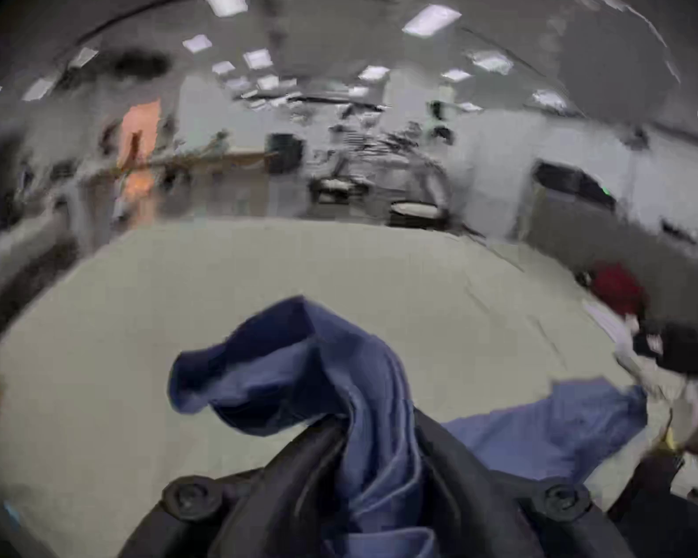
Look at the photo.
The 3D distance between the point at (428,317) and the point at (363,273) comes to 22.1 cm.
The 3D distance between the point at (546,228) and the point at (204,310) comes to 132.0 cm.
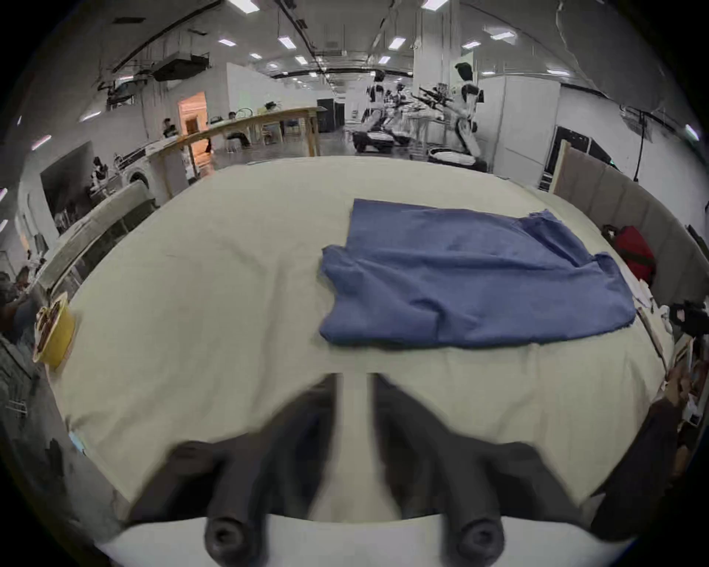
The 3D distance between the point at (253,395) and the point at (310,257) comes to 19.4 cm.
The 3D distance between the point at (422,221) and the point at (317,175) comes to 41.5 cm.
